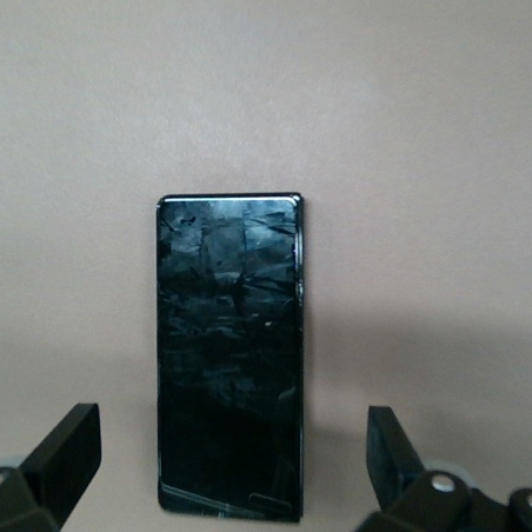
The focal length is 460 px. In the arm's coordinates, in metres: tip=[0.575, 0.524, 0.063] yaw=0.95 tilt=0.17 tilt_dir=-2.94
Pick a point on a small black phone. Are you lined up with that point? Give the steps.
Small black phone: pixel (230, 248)
Going straight down, the gripper lands at: (257, 378)
Error right in the image ≈ -0.012 m
Error up in the image ≈ 0.060 m
Image right, in the arm's axes = (cos(yaw), sin(yaw)) = (cos(0.95), sin(0.95)) = (0.582, 0.813)
Image up, in the arm's axes = (-sin(yaw), cos(yaw)) = (-0.813, 0.582)
Move = error right × image right + error up × image up = -0.012 × (0.582, 0.813) + 0.060 × (-0.813, 0.582) = (-0.056, 0.025) m
New position = tip + move = (0.575, 0.524) + (-0.056, 0.025) = (0.519, 0.549) m
Length of the move = √((-0.056)² + 0.025²) = 0.061 m
Lined up (within 0.02 m)? 0.061 ≥ 0.02, so no
